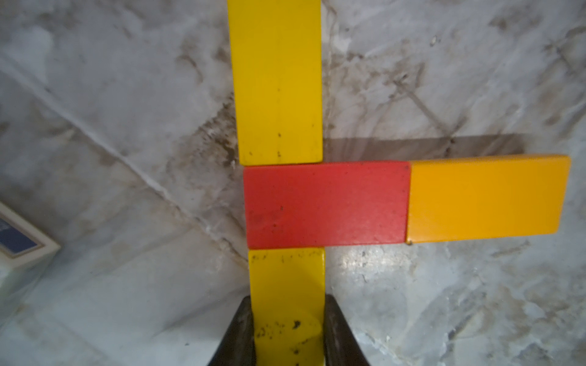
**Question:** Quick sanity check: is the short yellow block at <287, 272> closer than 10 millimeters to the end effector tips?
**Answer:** nope

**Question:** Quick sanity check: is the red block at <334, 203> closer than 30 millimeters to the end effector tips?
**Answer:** nope

